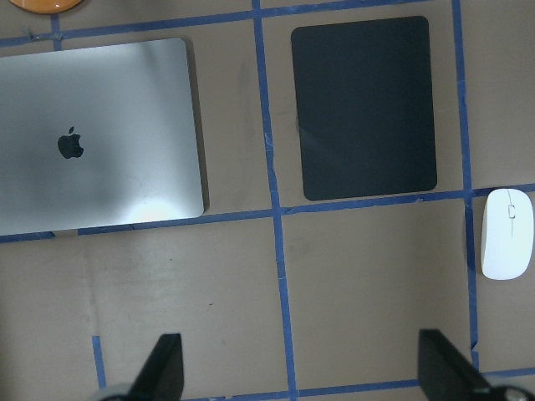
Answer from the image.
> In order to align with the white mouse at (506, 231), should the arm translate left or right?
right
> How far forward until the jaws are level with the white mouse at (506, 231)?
30.8 centimeters
